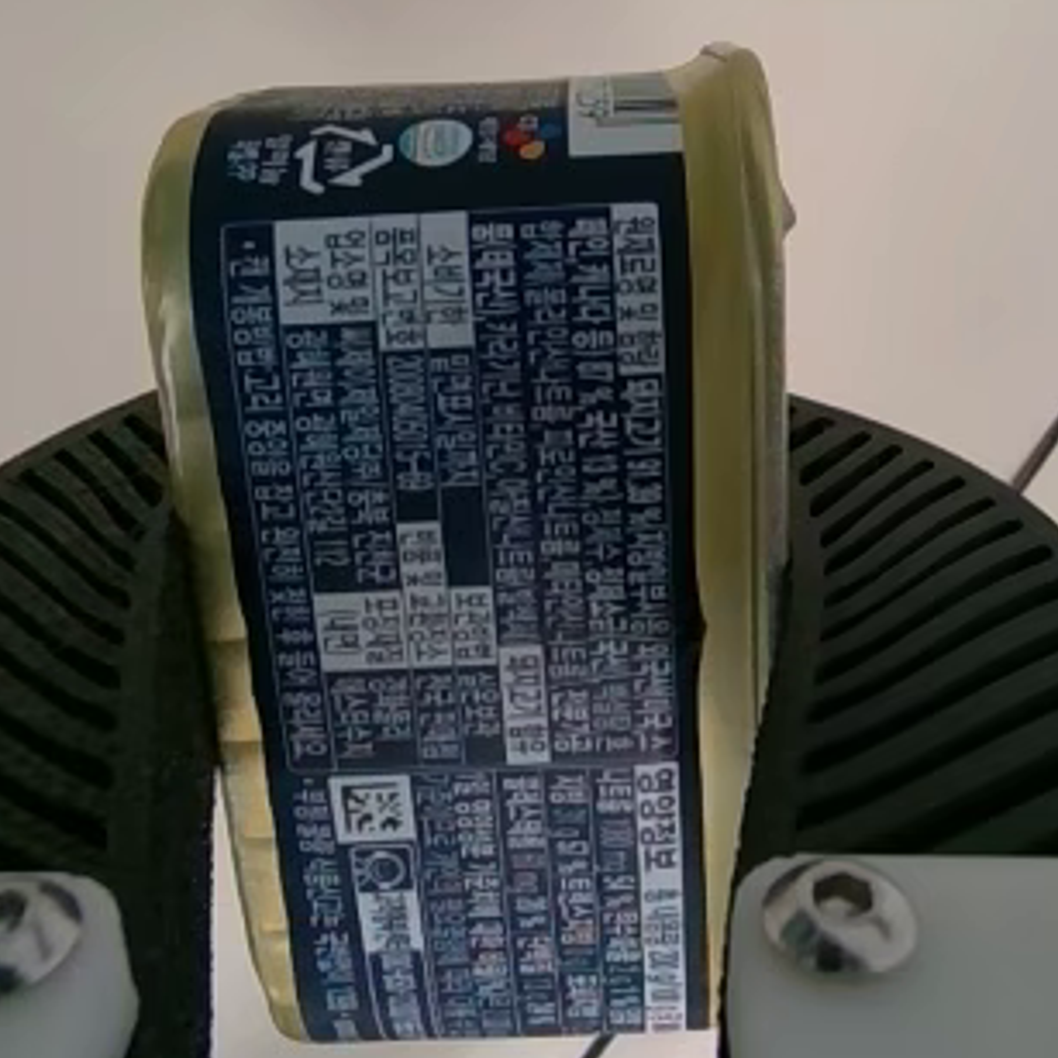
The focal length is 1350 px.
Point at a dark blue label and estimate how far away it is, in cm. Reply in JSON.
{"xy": [439, 273], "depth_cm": 10.4}
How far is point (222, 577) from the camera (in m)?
0.11
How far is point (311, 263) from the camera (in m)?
0.10
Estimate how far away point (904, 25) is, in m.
0.44
